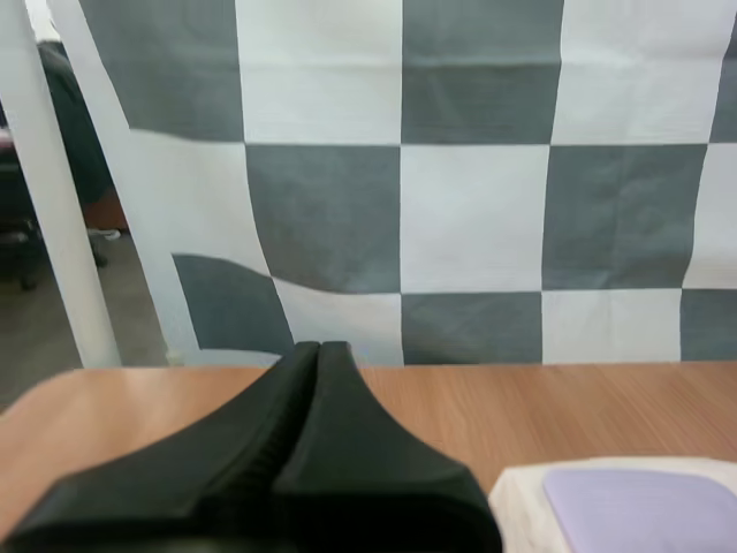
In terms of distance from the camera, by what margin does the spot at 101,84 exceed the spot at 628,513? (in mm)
204 mm.
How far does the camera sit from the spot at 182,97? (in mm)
429 mm.
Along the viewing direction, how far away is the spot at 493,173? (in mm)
463 mm.
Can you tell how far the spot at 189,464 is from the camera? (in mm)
62 mm.
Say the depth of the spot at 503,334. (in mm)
490 mm.
